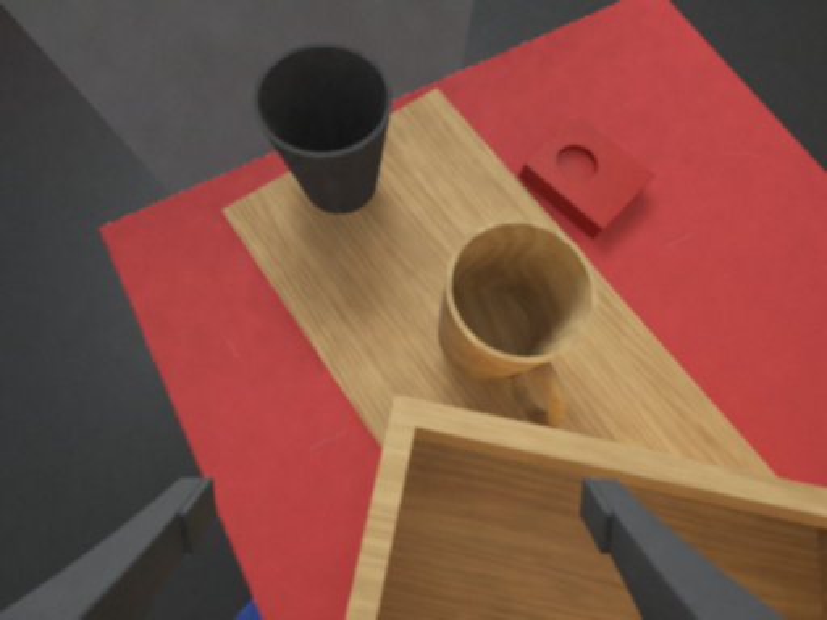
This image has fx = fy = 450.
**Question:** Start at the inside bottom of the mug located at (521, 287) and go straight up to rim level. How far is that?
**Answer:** 3.7 inches.

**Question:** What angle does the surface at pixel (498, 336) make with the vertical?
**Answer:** 90 degrees.

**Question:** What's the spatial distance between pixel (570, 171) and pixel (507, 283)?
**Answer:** 4.6 inches.

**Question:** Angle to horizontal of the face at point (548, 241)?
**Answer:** 88 degrees.

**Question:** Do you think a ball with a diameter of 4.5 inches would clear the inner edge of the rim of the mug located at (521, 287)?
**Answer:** No.

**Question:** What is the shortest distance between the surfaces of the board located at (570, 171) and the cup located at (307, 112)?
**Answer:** 4.4 inches.

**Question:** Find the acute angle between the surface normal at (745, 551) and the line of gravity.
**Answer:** 0 degrees.

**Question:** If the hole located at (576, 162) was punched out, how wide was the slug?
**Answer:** 1.3 inches.

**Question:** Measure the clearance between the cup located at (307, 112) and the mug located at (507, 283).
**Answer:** 3.3 inches.

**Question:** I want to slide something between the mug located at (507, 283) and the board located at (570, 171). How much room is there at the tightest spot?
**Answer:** 3.2 inches.

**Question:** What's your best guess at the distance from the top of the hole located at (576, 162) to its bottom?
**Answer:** 0.3 inches.

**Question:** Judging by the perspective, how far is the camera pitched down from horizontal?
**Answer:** 73 degrees.

